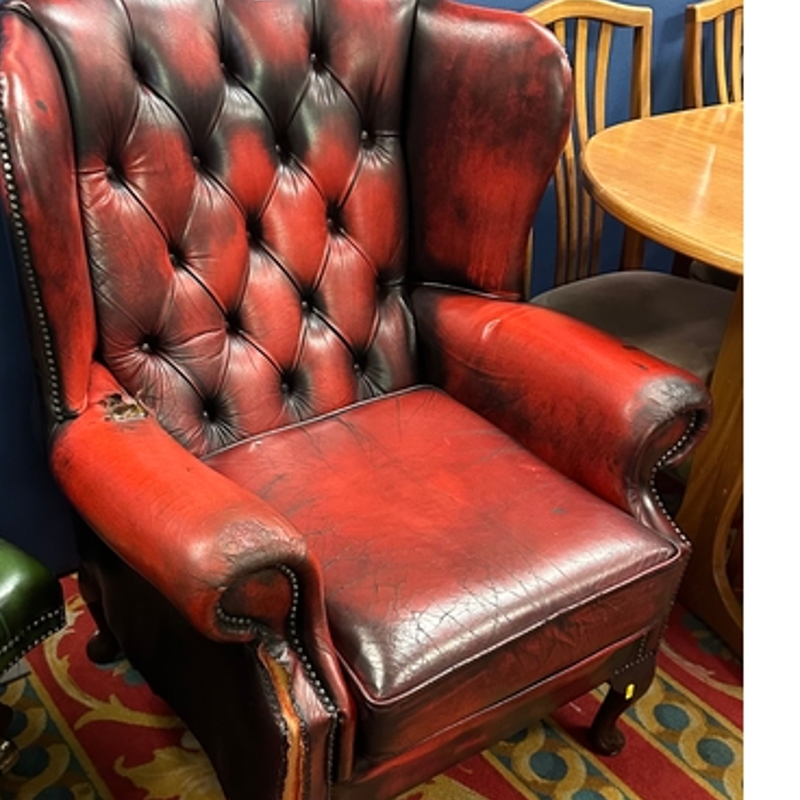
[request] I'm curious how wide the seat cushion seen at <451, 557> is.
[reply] 0.50 meters
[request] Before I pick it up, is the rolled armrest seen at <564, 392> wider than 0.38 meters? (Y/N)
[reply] N
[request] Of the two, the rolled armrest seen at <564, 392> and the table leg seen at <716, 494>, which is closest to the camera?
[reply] the rolled armrest
